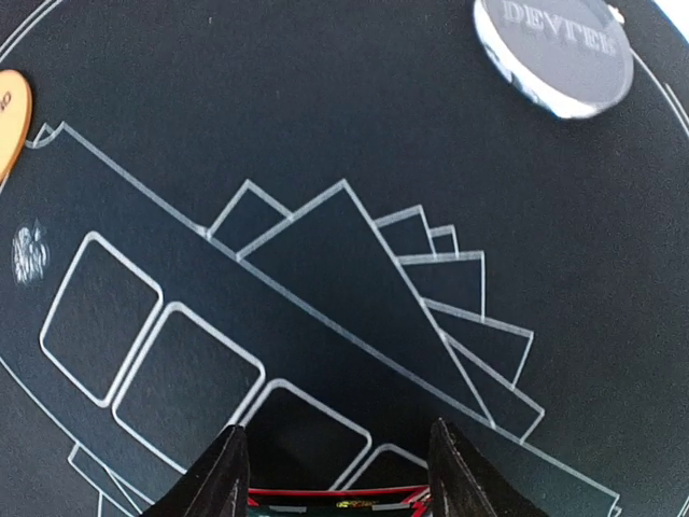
1. From where this photo was taken, how far away is pixel (x=582, y=196)?
Approximately 9.7 cm
2. How long would a straight line from pixel (x=582, y=196) to pixel (x=441, y=446) be?
Approximately 8.4 cm
3. Give the depth of pixel (x=581, y=456) relative to the camera.
Approximately 9.5 cm
4. What's the camera's distance to pixel (x=565, y=416)?
Approximately 9.5 cm
